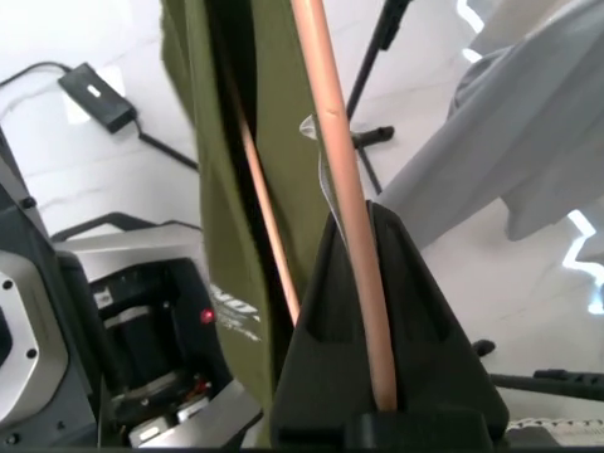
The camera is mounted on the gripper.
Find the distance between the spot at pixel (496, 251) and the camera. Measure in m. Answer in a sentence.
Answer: The camera sees the spot at pixel (496, 251) at a depth of 1.23 m.
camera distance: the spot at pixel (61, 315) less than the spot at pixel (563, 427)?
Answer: Yep.
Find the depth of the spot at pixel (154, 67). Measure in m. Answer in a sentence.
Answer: The camera is separated from the spot at pixel (154, 67) by 1.27 m.
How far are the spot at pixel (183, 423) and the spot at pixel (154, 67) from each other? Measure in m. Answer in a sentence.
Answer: The real-world distance between the spot at pixel (183, 423) and the spot at pixel (154, 67) is approximately 1.02 m.
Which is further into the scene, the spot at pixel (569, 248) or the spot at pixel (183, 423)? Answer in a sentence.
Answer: Of the spot at pixel (569, 248) and the spot at pixel (183, 423), the camera is farther from the spot at pixel (569, 248).
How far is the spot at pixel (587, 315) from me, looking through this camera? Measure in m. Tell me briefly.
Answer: The depth of the spot at pixel (587, 315) is 1.20 m.
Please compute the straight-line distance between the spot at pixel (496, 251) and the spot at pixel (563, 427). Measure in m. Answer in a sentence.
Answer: Measured in 3D, the distance from the spot at pixel (496, 251) to the spot at pixel (563, 427) is 0.64 m.
